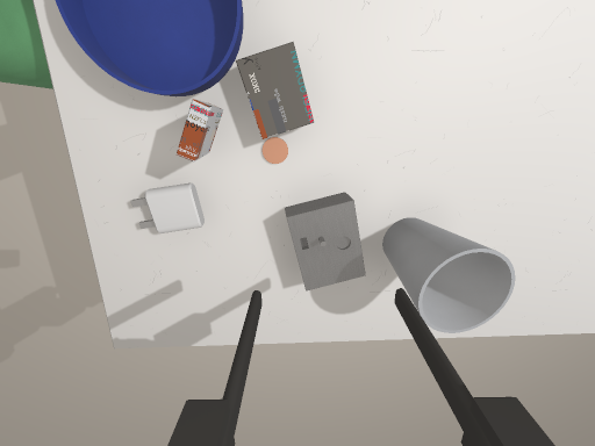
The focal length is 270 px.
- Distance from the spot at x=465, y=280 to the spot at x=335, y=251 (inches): 5
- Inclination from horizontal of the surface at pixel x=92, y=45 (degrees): 88
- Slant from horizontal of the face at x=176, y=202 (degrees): 0
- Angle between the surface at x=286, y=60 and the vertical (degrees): 90
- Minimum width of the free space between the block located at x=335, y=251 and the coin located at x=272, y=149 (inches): 2
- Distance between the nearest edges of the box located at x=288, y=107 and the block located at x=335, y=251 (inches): 3
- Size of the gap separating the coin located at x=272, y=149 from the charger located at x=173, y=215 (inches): 3
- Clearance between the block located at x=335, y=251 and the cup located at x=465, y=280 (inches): 1
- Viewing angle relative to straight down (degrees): 22
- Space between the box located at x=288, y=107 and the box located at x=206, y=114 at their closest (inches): 1
